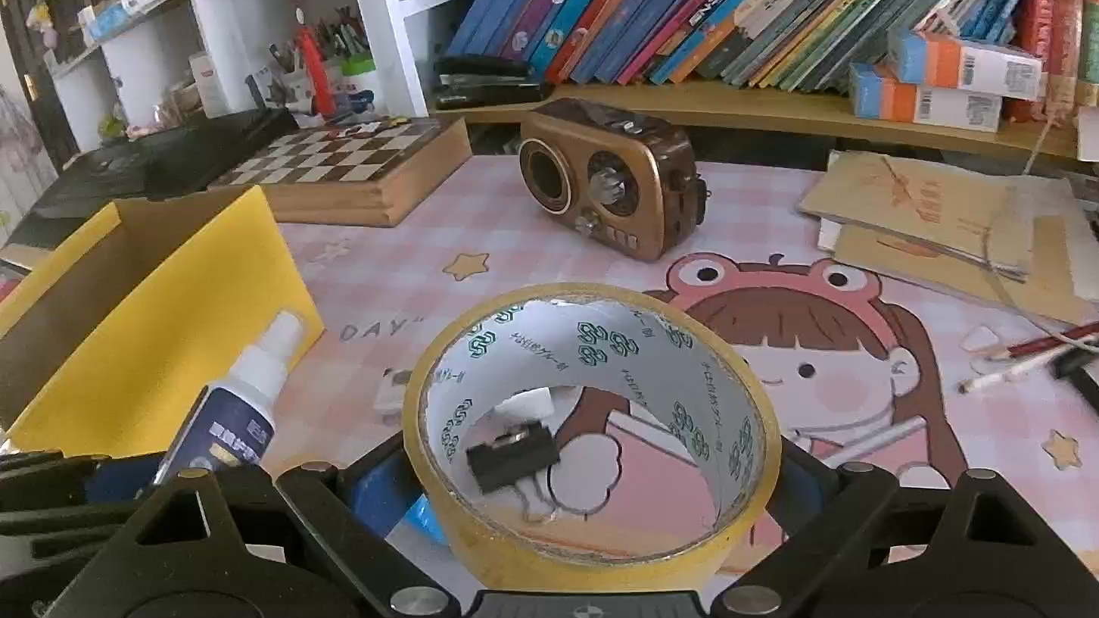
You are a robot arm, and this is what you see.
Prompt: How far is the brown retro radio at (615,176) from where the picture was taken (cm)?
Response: Somewhere near 33.7 centimetres.

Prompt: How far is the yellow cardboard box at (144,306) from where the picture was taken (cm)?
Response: Somewhere near 22.2 centimetres.

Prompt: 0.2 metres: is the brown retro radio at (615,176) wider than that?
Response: no

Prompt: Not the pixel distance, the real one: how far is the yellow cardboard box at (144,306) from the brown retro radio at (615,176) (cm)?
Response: Just about 27.7 centimetres.

